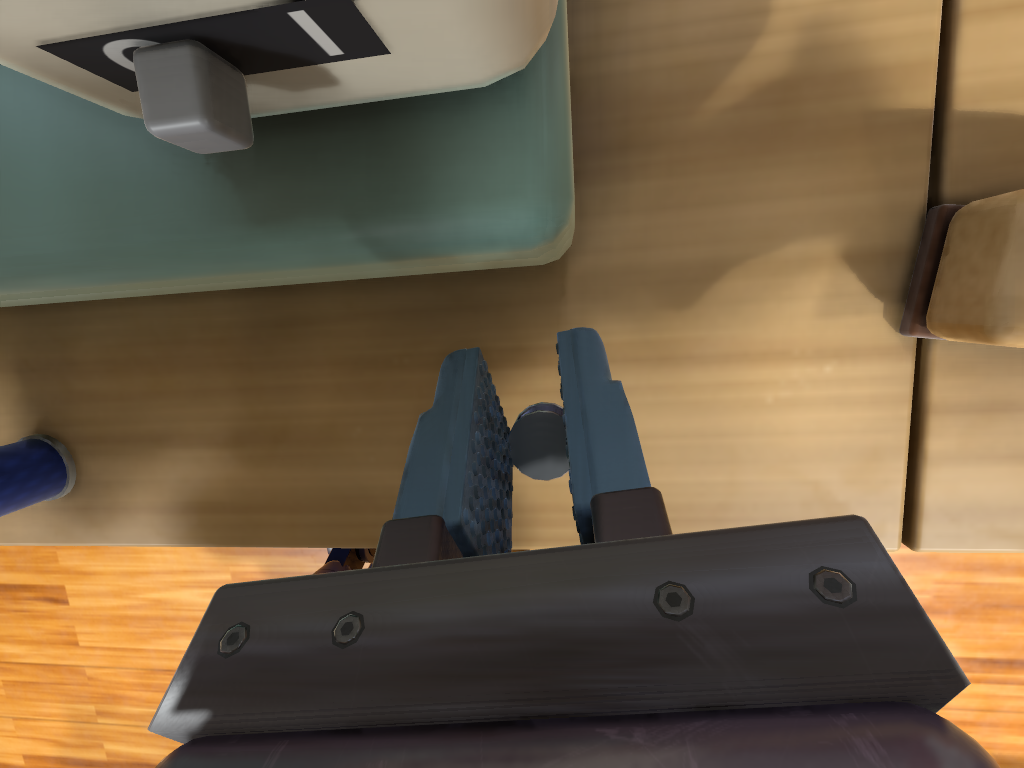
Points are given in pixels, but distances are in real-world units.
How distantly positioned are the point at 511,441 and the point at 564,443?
0.015 metres

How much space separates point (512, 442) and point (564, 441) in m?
0.015

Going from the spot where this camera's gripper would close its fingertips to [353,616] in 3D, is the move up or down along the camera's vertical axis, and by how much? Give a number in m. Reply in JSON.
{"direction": "down", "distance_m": 0.030}

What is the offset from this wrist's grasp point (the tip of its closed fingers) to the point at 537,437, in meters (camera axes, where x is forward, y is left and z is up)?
(0.003, -0.002, -0.013)

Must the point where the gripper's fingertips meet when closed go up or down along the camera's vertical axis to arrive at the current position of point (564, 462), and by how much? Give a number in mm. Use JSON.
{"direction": "down", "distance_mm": 20}

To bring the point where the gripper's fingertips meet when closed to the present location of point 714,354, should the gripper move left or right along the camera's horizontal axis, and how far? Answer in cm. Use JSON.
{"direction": "right", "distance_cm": 7.1}

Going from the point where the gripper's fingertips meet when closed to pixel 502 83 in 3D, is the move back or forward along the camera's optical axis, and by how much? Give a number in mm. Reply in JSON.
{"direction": "back", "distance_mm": 24}

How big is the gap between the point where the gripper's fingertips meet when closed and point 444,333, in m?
0.072

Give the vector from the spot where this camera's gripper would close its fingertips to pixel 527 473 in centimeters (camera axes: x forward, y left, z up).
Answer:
(0.5, 0.1, -2.4)

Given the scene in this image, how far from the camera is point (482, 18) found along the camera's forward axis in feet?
0.243

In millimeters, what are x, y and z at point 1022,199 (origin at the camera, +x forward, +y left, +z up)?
(127, -138, 50)

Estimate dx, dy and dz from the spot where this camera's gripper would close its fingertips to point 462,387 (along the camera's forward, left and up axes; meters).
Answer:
(-0.022, 0.017, 0.001)

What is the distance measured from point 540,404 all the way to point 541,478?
0.022m

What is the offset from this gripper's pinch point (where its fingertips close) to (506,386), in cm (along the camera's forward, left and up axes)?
(6.0, 0.8, 0.1)

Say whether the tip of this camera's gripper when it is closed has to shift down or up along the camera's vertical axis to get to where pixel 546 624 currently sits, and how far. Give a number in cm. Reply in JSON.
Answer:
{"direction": "down", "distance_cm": 2.8}

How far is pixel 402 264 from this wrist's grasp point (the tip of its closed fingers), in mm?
53

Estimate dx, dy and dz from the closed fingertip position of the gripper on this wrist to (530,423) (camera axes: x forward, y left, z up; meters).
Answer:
(0.002, 0.001, -0.009)

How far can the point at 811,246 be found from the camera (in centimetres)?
16.8

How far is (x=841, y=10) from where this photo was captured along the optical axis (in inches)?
6.09

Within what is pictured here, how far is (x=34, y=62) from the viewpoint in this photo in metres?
0.076
